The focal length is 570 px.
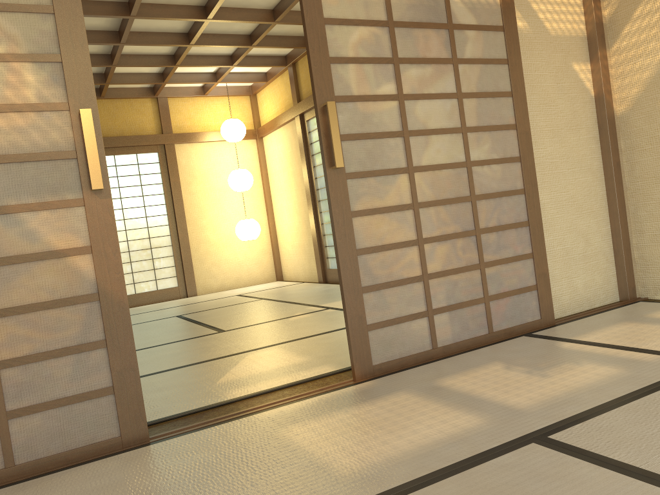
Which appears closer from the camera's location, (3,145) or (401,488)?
(401,488)

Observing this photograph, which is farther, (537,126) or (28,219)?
(537,126)

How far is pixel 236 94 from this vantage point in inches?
341

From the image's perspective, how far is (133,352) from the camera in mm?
2209

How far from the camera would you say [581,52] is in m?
3.58

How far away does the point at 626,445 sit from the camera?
160cm

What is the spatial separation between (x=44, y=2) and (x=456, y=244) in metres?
2.11

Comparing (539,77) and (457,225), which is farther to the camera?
(539,77)

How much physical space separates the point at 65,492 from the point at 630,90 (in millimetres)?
3628

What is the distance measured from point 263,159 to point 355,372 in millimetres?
6552

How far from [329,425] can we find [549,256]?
1.93m

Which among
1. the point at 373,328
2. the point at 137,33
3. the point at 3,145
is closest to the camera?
the point at 3,145

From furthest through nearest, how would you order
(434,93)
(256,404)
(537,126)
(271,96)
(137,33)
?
(271,96) → (137,33) → (537,126) → (434,93) → (256,404)

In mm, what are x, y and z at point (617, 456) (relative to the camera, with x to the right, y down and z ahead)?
(777, 566, 1547)

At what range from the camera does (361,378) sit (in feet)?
8.74

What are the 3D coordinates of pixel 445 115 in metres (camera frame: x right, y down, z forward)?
(0.60, -0.68, 2.95)

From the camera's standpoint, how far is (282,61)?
7.52m

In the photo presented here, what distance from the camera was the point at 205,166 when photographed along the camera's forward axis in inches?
334

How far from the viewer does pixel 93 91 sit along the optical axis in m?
2.17

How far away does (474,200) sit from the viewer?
3009 millimetres

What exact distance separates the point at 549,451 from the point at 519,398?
47 centimetres

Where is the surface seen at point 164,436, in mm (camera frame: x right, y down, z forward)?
(-652, 744, 2247)

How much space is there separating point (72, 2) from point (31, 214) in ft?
2.66
